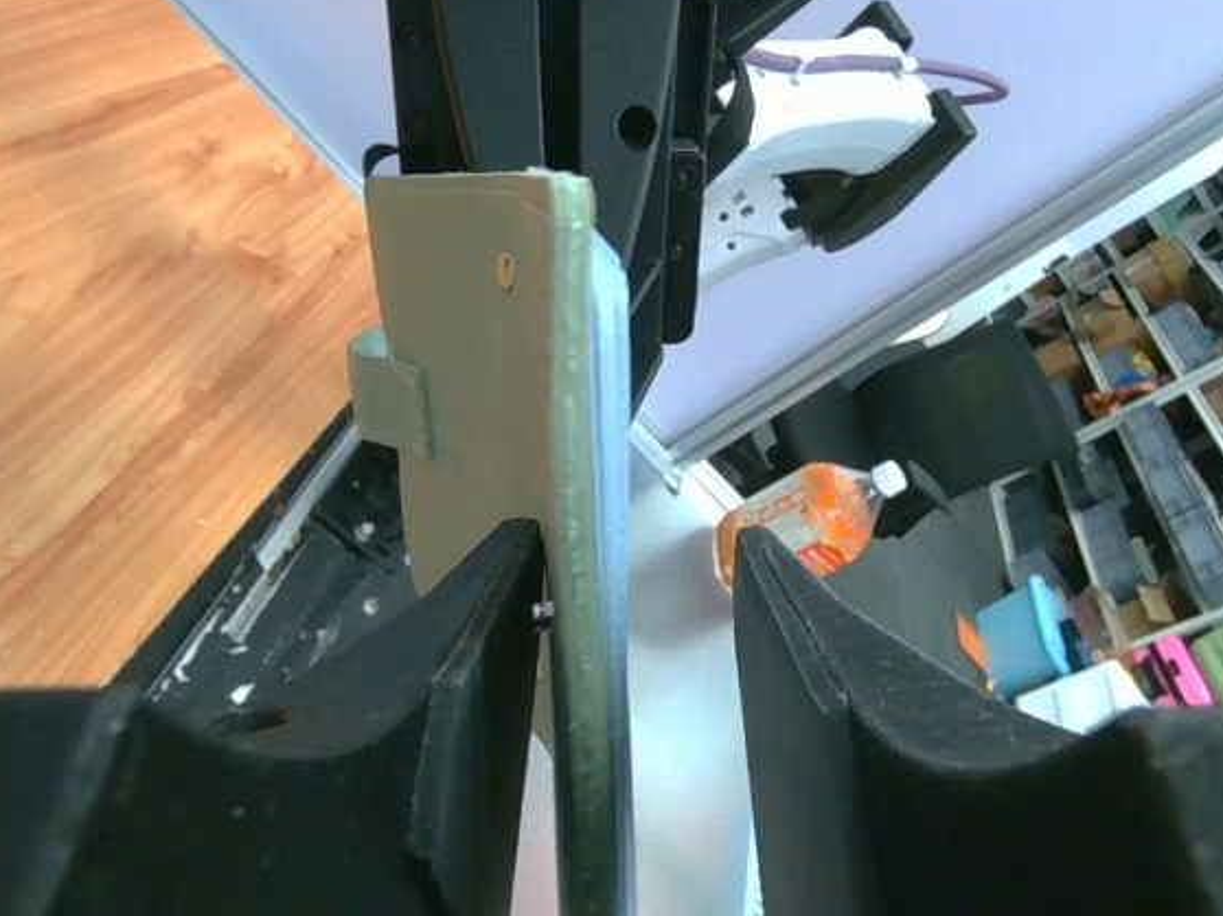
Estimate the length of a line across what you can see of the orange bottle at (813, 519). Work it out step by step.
Real span ≈ 16.5 cm
Edges: (717, 531), (878, 512)
Span in pixels = √((878 - 717)² + (531 - 512)²) = 162 px
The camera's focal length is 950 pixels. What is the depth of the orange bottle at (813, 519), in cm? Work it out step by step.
Depth = focal length · real span / span in pixels = 950 · 16.5 / 162 = 96.8 cm
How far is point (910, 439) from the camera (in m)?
2.75
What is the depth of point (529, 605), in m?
0.13
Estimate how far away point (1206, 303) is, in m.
5.35
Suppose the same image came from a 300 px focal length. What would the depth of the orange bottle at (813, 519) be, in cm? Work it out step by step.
Depth = focal length · real span / span in pixels = 300 · 16.5 / 162 = 30.6 cm
